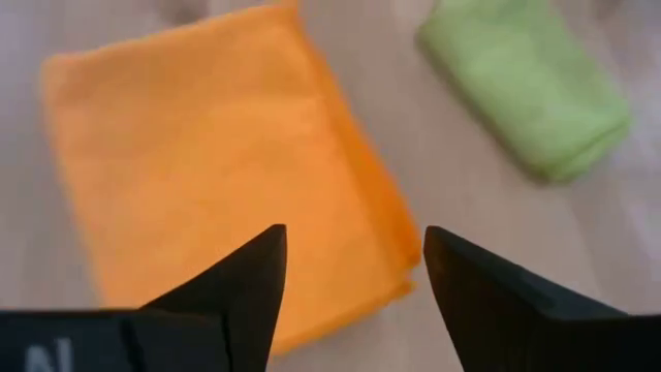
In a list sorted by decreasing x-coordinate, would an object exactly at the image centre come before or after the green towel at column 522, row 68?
after
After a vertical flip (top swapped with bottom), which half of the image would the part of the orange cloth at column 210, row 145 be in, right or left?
left
